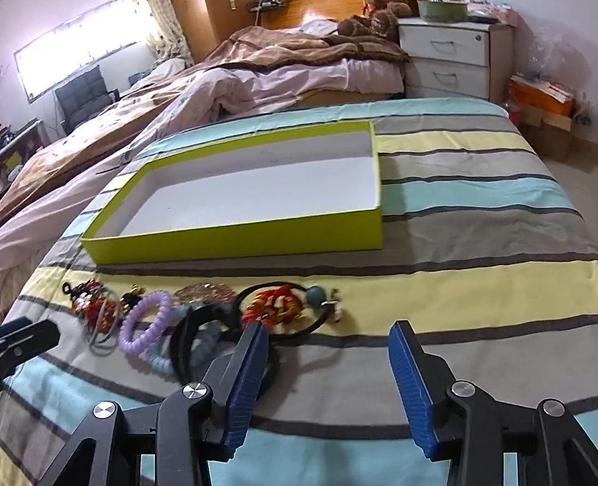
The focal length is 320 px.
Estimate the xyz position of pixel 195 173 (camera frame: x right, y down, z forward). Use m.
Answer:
(-0.125, -0.083, 0.361)

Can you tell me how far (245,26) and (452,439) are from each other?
8.896ft

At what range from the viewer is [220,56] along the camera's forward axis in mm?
1944

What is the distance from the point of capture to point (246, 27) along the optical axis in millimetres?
2076

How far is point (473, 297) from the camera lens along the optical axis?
0.534 ft

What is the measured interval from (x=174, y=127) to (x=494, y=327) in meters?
0.810

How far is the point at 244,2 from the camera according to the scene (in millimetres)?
1957

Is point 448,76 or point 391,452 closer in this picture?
point 391,452

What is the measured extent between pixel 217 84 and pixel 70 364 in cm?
81.3

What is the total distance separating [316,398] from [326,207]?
154mm

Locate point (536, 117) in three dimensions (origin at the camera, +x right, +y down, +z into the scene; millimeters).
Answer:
(989, -547, 984)

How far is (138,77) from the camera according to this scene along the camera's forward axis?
2373mm

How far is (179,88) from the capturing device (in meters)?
1.378

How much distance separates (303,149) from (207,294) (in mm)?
190

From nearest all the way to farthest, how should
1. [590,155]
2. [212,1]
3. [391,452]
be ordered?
[391,452], [590,155], [212,1]

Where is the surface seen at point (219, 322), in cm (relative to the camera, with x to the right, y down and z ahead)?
(-4.8, 4.7, 18.3)

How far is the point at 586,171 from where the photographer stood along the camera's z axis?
0.939m

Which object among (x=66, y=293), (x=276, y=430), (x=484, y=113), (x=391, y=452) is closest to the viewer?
(x=391, y=452)

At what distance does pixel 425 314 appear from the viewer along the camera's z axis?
0.165 metres

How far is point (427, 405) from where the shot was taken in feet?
0.223

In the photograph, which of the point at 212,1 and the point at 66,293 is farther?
the point at 212,1

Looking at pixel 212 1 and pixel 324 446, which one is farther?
pixel 212 1
